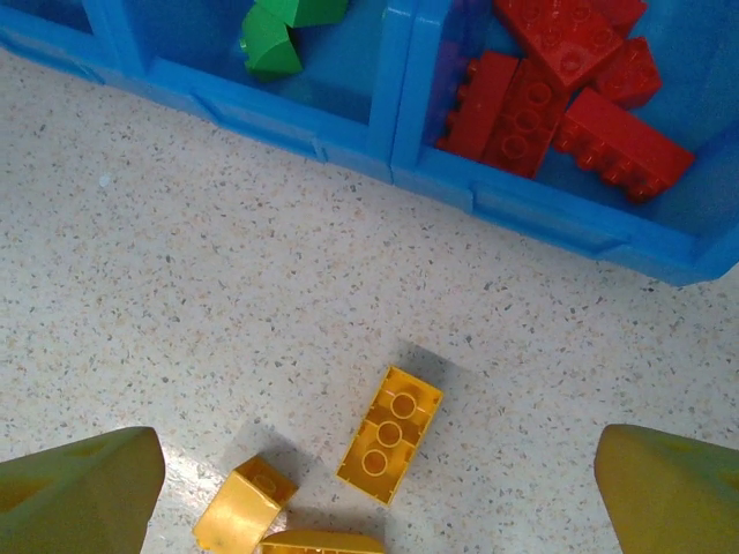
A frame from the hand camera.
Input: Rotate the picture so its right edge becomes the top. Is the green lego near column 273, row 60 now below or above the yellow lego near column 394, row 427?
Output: below
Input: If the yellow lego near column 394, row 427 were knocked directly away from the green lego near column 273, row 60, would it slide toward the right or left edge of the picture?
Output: right
